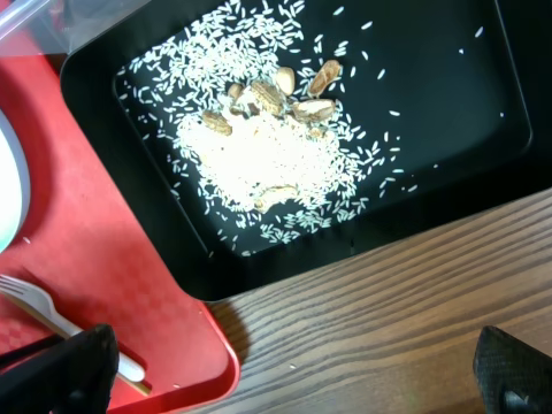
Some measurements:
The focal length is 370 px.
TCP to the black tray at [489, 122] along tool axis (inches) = 6.6
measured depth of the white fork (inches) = 13.4
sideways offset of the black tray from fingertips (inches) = right: 4.8
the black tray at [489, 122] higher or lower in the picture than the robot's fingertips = higher
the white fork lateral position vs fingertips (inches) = left: 10.2
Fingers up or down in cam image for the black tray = up
